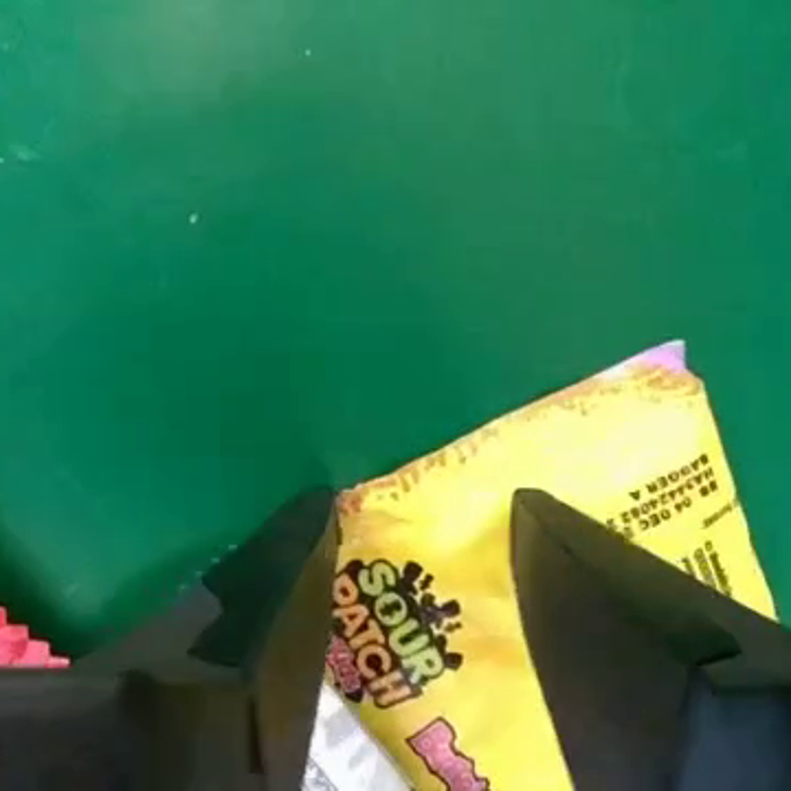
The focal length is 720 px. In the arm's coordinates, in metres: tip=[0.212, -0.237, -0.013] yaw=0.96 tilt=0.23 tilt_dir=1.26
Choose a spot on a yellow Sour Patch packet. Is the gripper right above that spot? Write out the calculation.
Yellow Sour Patch packet: at (484, 548)
Where the gripper would land: (430, 525)
Offset right in the image ≈ 0.008 m
Offset up in the image ≈ -0.003 m
Image right, in the arm's axes = (cos(yaw), sin(yaw)) = (cos(0.96), sin(0.96)) = (0.574, 0.819)
Image up, in the arm's axes = (-sin(yaw), cos(yaw)) = (-0.819, 0.574)
Move = offset right * image right + offset up * image up = 0.008 * (0.574, 0.819) + (-0.003) * (-0.819, 0.574) = (0.007, 0.005) m
Goal = tip + move = (0.212, -0.237) + (0.007, 0.005) = (0.219, -0.232) m
Length of the move = sqrt(0.007^2 + 0.005^2) = 0.009 m
Lined up (within 0.02 m)? 0.009 < 0.02, so yes
